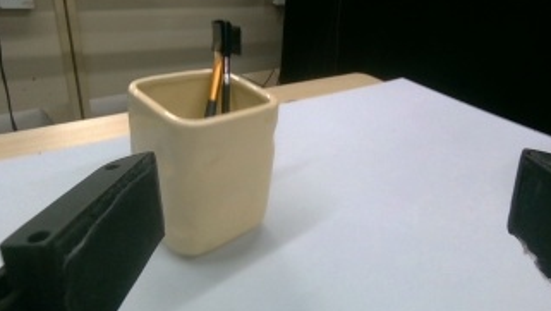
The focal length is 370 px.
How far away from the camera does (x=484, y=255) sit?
0.993 feet

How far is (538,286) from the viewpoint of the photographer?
278 mm

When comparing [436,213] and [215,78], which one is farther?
[436,213]

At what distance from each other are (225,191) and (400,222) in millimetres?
169

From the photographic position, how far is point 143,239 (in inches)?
3.32

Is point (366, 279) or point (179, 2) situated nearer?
point (366, 279)

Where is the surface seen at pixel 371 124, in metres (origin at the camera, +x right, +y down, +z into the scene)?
(0.132, -0.043, 0.504)

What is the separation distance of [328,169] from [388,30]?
107.9 cm

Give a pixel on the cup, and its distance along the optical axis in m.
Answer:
[201,158], 0.225 m

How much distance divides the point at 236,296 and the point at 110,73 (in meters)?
1.387

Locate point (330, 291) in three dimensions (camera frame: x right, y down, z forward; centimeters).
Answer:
(3.8, 9.3, 25.8)

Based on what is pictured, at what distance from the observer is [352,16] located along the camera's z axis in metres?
1.446

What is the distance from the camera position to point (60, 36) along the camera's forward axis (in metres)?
1.262

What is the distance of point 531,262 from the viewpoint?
0.300 meters

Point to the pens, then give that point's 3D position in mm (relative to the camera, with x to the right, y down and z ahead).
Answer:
(215, 81), at (-46, -57, 287)

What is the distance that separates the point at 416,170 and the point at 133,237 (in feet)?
1.247

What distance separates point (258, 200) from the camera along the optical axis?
0.931ft

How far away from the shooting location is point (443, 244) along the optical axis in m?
0.309

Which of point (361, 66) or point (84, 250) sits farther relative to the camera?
point (361, 66)
